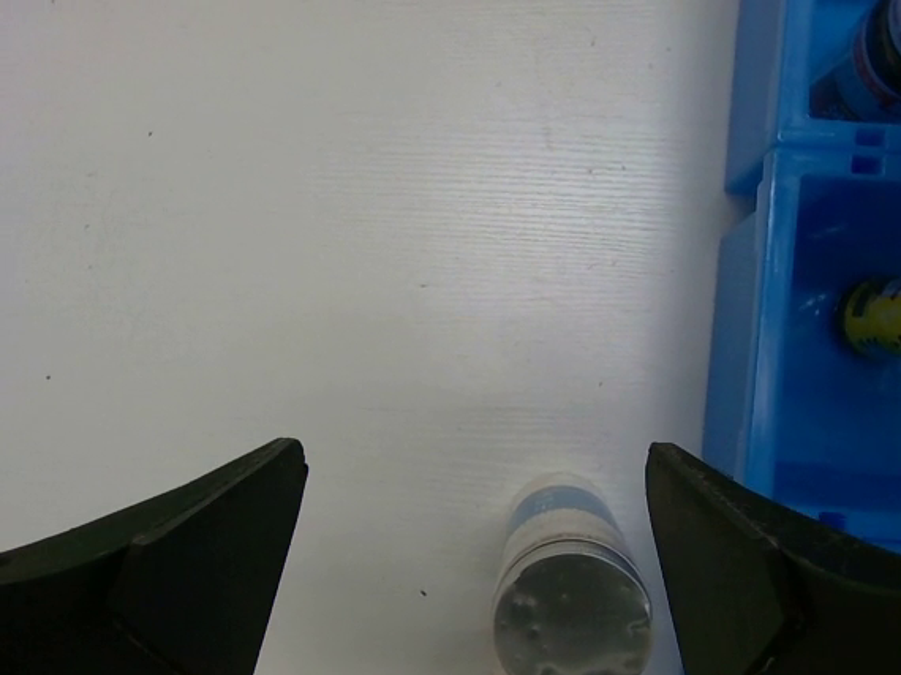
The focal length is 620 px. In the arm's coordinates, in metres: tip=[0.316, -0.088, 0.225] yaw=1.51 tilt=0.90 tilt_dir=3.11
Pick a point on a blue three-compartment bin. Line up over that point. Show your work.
Blue three-compartment bin: at (890, 451)
Going straight down, the gripper lands at: (499, 418)
Offset right in the image ≈ 0.219 m
Offset up in the image ≈ -0.017 m
Image right, in the arm's axes = (cos(yaw), sin(yaw)) = (cos(1.51), sin(1.51)) = (0.061, 0.998)
Image up, in the arm's axes = (-sin(yaw), cos(yaw)) = (-0.998, 0.061)
Move = offset right × image right + offset up × image up = 0.219 × (0.061, 0.998) + (-0.017) × (-0.998, 0.061) = (0.030, 0.218) m
Goal = tip + move = (0.316, -0.088) + (0.030, 0.218) = (0.346, 0.130) m
Distance to move = √(0.030² + 0.218²) = 0.220 m
Lined up to begin with (within 0.02 m)? 0.220 ≥ 0.02, so no
